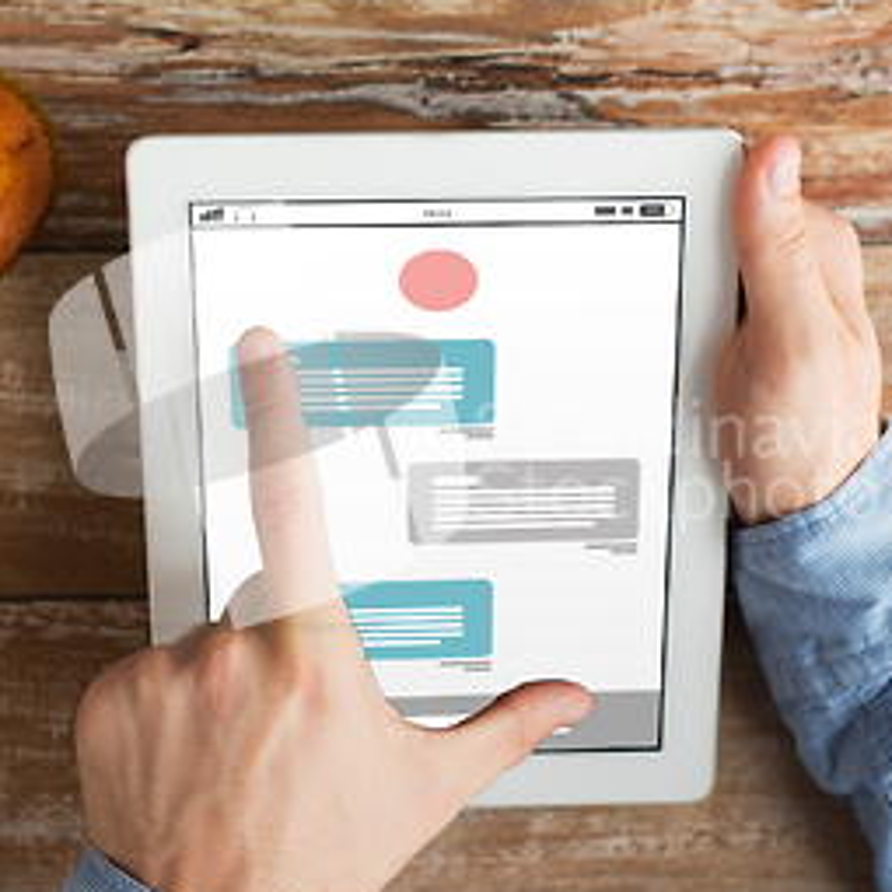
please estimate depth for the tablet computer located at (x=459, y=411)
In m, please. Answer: 0.446
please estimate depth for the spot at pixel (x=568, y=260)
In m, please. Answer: 0.439
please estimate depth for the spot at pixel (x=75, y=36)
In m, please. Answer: 0.469
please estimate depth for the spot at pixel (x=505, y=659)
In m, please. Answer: 0.462
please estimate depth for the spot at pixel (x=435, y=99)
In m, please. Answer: 0.475
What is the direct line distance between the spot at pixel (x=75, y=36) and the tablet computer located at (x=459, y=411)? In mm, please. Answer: 178
